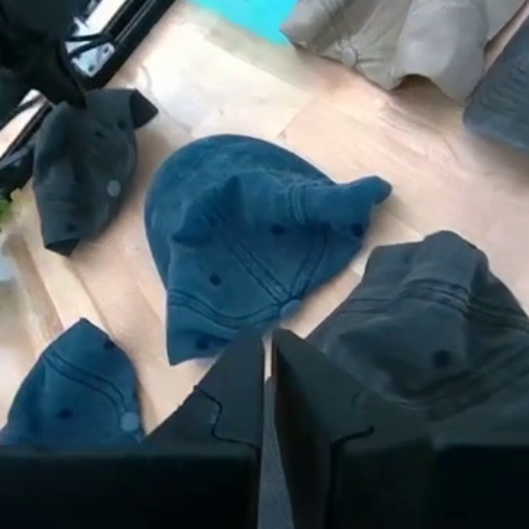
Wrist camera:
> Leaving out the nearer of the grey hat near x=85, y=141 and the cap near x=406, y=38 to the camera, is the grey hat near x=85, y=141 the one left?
Yes.
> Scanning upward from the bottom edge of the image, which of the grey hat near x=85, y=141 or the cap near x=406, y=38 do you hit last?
The cap.
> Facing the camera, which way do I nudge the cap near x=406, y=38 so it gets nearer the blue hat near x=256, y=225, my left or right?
Right.
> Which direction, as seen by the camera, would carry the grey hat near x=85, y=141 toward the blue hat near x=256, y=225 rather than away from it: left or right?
Right.
